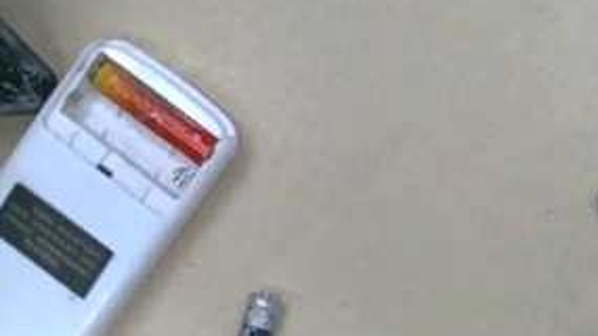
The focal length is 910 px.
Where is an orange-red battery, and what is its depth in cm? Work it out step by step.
Pixel: (120, 87)
Opposite edges: (95, 67), (210, 154)
Size in the image = sqrt((210 - 95)**2 + (154 - 67)**2) = 144 px
Real size ~ 4.4 cm
Depth = focal length * real size / size in the image = 910 * 4.4 / 144 = 27.8 cm
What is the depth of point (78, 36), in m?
0.285
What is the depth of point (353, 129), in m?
0.274
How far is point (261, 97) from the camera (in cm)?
27.7
